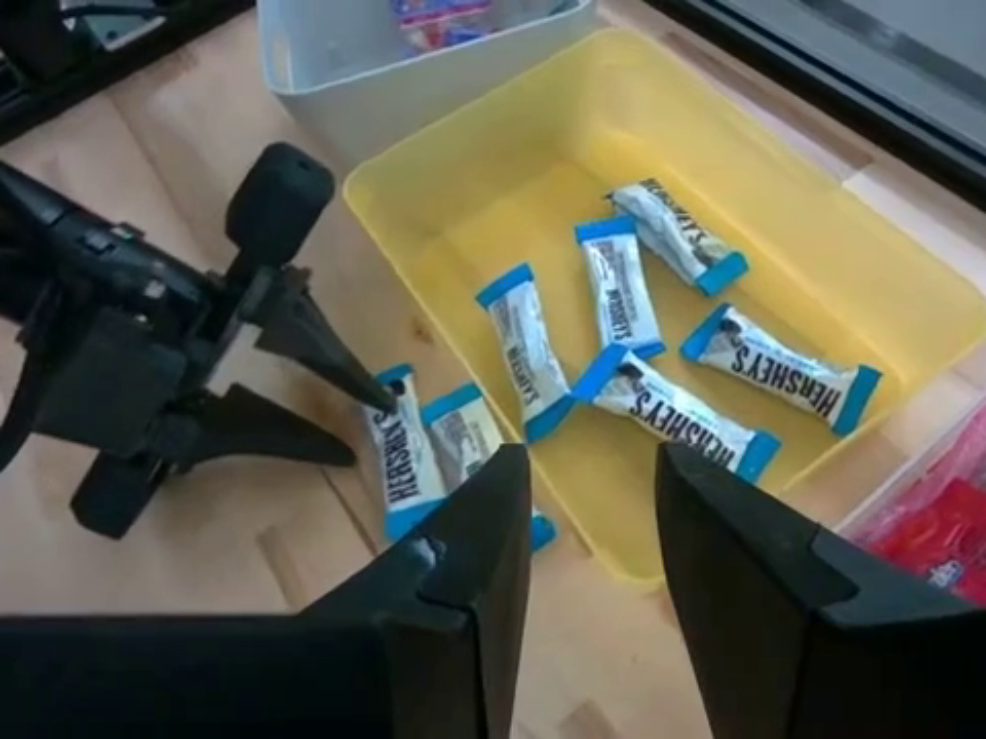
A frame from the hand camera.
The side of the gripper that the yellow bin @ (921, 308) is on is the right.
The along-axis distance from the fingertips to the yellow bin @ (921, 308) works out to 19.2 cm.
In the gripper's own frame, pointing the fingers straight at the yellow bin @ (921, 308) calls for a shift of 15.8 cm right and 2.5 cm down.
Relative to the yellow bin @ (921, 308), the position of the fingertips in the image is lower.
